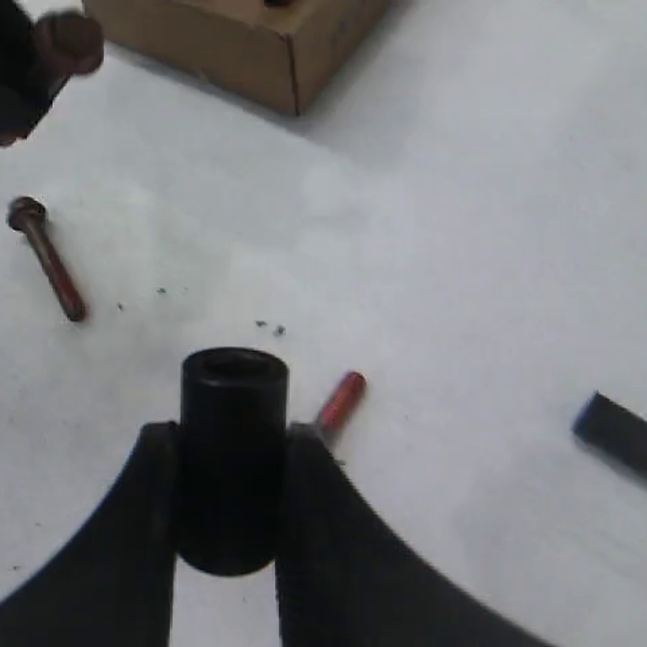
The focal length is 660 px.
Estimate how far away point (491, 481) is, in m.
0.254
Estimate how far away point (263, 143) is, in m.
0.347
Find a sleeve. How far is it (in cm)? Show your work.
Location: (233, 406)
Edge pixels: (224, 576), (235, 348)
Apparent size = √((235 − 224)² + (576 − 348)²) = 228 px
Physical size ≈ 3.8 cm
Distance = focal length × physical size ÷ apparent size = 660 × 3.8 ÷ 228 = 11.0 cm
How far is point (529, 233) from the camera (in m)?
0.300
